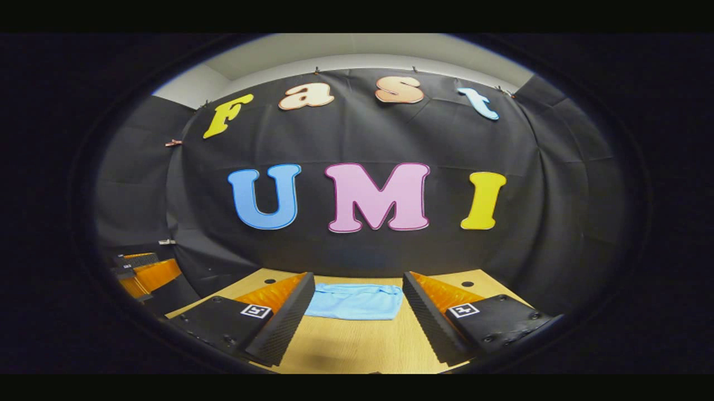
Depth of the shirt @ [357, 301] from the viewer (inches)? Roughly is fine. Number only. 22
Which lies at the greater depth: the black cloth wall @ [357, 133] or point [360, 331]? black cloth wall @ [357, 133]
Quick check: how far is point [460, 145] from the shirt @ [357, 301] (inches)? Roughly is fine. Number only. 31
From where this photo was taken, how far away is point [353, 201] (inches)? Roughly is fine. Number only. 23
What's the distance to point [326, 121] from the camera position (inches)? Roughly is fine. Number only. 20
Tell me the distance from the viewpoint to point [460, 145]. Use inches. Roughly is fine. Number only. 19
